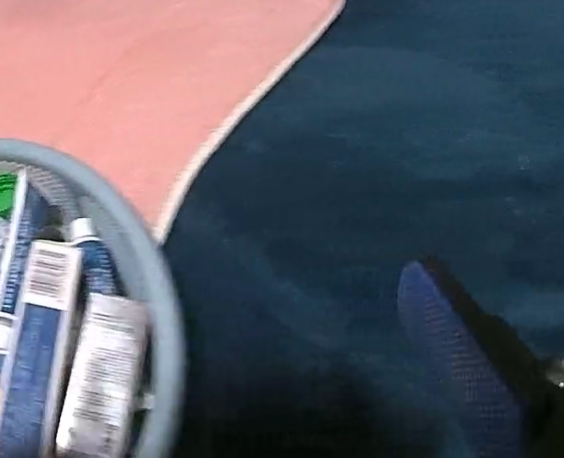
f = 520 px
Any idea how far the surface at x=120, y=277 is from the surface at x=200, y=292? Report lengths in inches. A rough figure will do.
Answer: 2
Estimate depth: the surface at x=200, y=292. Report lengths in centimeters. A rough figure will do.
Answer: 30
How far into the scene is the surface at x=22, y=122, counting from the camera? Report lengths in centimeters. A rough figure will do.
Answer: 37
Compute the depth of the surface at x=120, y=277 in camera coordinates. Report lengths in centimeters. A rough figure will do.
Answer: 26
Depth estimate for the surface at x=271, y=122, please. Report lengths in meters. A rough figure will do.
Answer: 0.35
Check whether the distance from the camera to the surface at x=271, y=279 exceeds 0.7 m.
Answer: no
